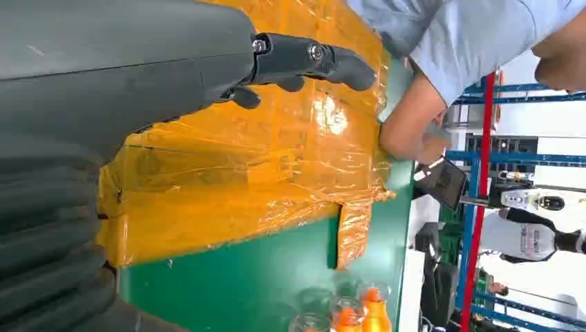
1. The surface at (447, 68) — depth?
About 0.508 meters.
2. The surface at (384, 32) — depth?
About 0.562 meters.
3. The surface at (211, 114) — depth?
About 0.265 meters.
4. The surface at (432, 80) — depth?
About 0.518 meters.
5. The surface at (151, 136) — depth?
About 0.222 meters.
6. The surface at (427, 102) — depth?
About 0.535 meters.
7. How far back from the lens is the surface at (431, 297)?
About 1.020 meters.
